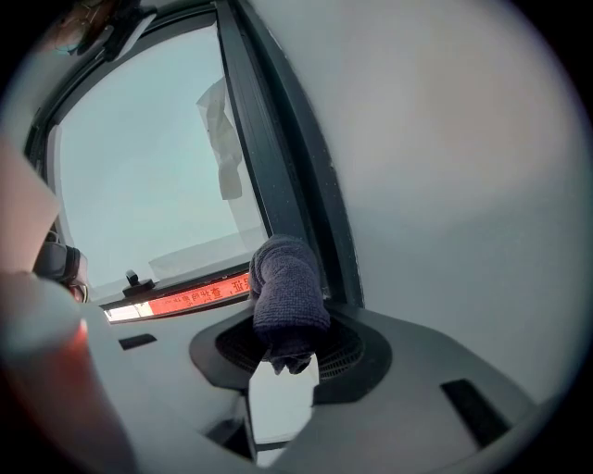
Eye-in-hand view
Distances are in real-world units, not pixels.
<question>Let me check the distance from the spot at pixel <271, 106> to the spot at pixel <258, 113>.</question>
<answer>around 1.7 centimetres</answer>
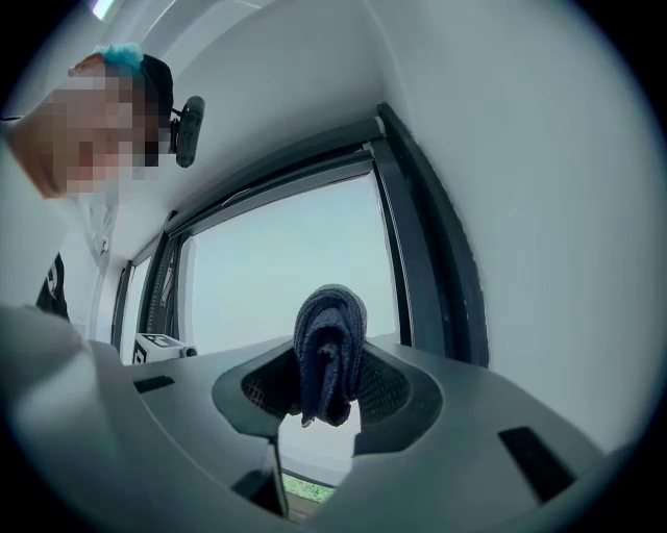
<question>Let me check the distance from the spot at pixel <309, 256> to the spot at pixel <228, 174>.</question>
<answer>around 38.7 centimetres</answer>
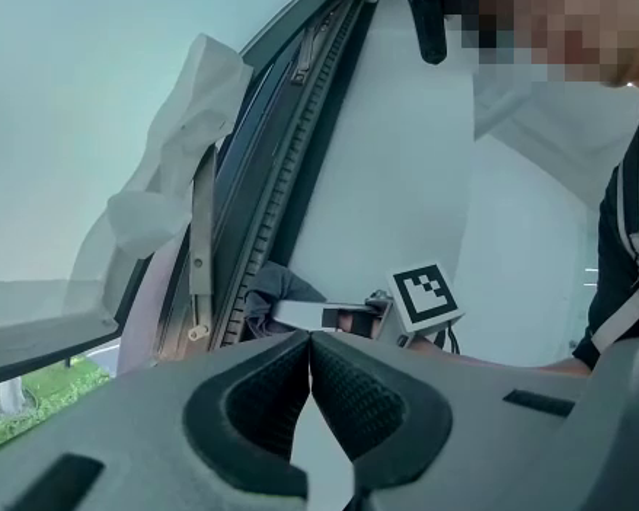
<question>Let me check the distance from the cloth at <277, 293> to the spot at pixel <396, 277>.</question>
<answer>around 12.9 centimetres</answer>
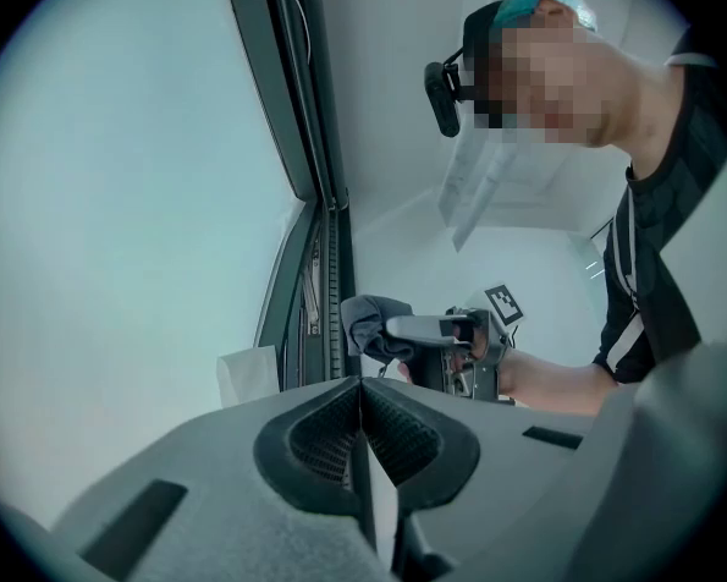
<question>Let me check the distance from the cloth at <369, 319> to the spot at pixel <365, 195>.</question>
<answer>around 45.0 centimetres</answer>
